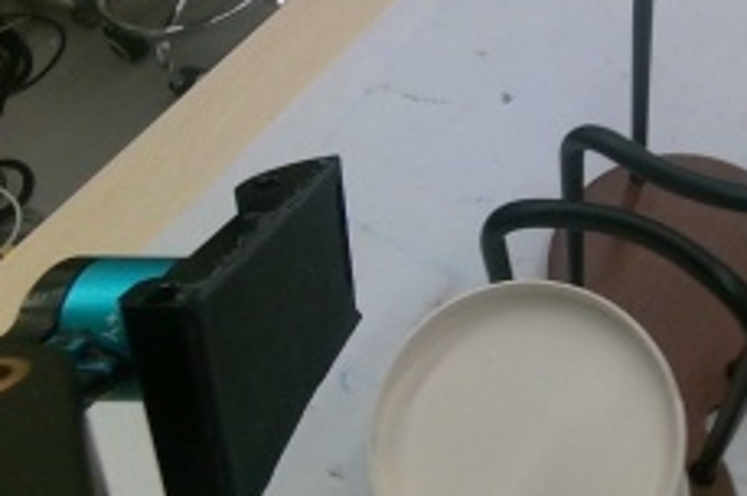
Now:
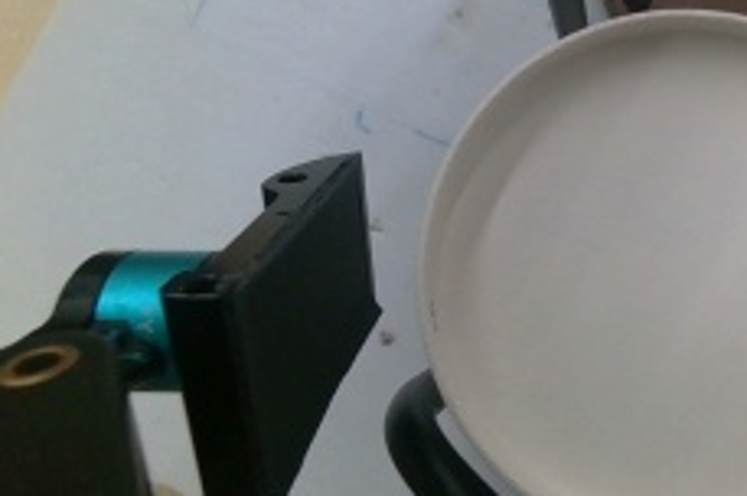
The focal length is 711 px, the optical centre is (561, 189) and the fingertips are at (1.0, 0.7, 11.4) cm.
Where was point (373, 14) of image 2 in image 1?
[371, 297]
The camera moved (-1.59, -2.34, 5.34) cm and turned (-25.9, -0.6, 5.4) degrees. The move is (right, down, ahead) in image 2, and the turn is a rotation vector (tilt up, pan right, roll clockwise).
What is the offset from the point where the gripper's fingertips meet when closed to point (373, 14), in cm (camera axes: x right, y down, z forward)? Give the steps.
In image 1: (371, 297)
Lens distortion: small
With the camera's turn undone = (371, 297) rotated by (25.9, 0.6, -5.4) degrees = (369, -13)
Parallax in y = -13 - 14 = -27 px
Pixels from centre = -13 - 189 = -202 px
Depth = (focal length * move down - pixels from centre * move ahead) / parallax = (711 * (-2.34) - (-202) * 5.34) / (-27) = (-1663.74 - (-1078.68)) / (-27) = -585.06 / (-27) = 21.7 cm
Right of the camera = (x - centre x) * depth / focal length = (373 - 561) * 21.7 / 711 = -5.7 cm
Down from the camera = (y - centre y) * depth / focal length = (14 - 189) * 21.7 / 711 = -5.3 cm
Offset = (right, down, depth) - fingertips = (-5.7, -5.3, 21.7) - (1.0, 0.7, 11.4) = (-6.7, -6.0, 10.3) cm
Would closing now pinch that exact spot? no
